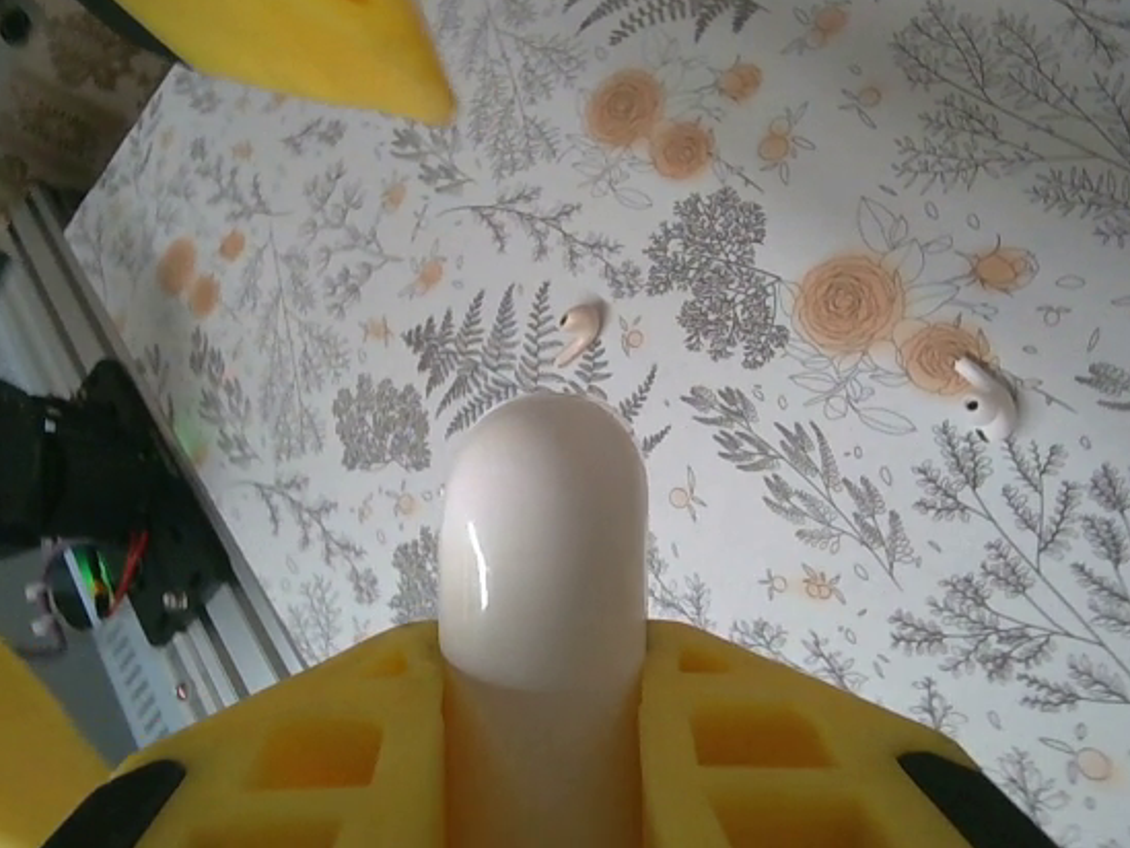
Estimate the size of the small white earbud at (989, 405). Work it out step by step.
Actual span ≈ 2.7 cm
Opposite edges: (981, 365), (997, 440)
Span in the image = √((997 − 981)² + (440 − 365)²) = 77 px
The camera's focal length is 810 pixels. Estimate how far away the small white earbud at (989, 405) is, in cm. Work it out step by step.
Distance = focal length × actual span / span in the image = 810 × 2.7 / 77 = 28.4 cm
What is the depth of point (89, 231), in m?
0.612
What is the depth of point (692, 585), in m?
0.327
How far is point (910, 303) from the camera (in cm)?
30.8
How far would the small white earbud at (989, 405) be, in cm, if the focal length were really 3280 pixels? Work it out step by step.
Distance = focal length × actual span / span in the image = 3280 × 2.7 / 77 = 115.0 cm
